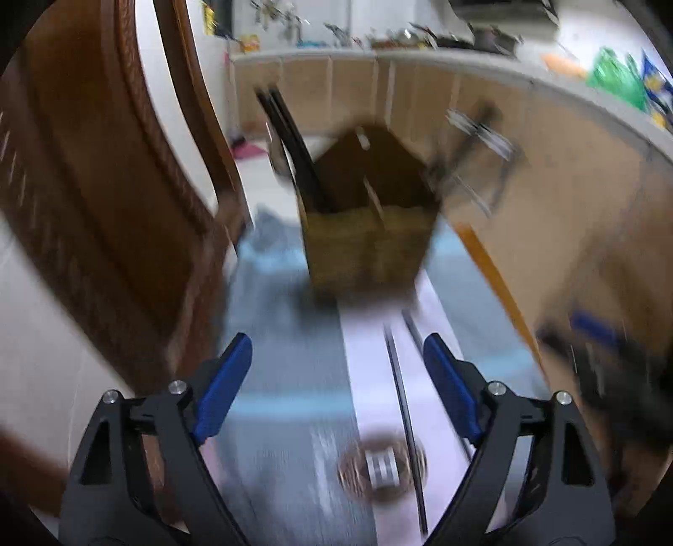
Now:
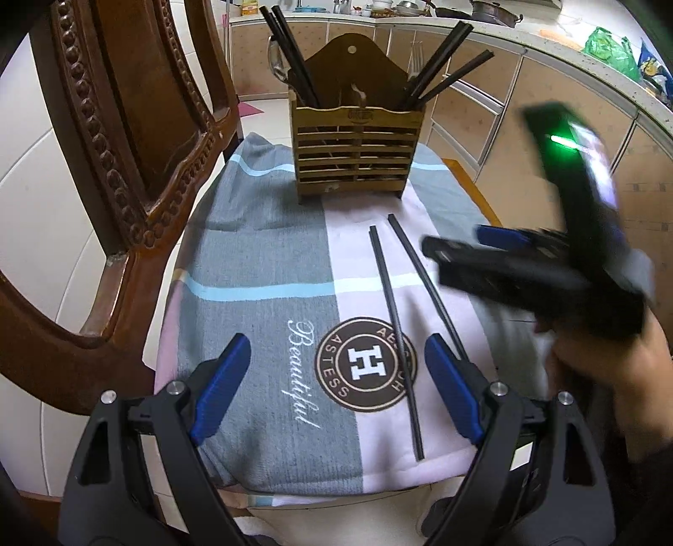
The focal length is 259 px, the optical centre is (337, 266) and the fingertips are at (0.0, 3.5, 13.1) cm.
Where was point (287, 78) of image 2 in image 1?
[294, 180]
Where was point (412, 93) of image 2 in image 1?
[427, 184]
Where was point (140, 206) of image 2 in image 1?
[158, 354]
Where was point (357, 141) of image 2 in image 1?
[372, 248]
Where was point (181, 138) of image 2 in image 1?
[185, 256]
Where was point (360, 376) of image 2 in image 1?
[375, 473]
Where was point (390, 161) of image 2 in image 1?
[405, 261]
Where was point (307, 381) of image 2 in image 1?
[331, 490]
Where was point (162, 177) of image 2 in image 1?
[172, 307]
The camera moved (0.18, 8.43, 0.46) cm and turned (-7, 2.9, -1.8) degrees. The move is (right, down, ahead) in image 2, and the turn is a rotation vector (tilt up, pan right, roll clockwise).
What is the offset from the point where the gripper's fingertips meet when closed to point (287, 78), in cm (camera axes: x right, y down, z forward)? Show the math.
In image 1: (294, 180)
Lens distortion: too large to triangulate
Depth ≈ 21.7 cm
Right of the camera ≈ -5.3 cm
Down from the camera ≈ -19.8 cm
Offset = (right, down, depth) − fingertips = (-5.3, -19.8, 21.7) − (0.0, 3.5, 13.1) = (-5.3, -23.3, 8.6) cm
Is that point where the fingertips would close? no
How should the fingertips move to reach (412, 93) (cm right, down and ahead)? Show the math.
In image 1: (427, 184)
Lens distortion: too large to triangulate
Depth ≈ 21.9 cm
Right of the camera ≈ 7.9 cm
Down from the camera ≈ -18.1 cm
Offset = (right, down, depth) − fingertips = (7.9, -18.1, 21.9) − (0.0, 3.5, 13.1) = (7.9, -21.6, 8.8) cm
Is that point where the fingertips would close? no
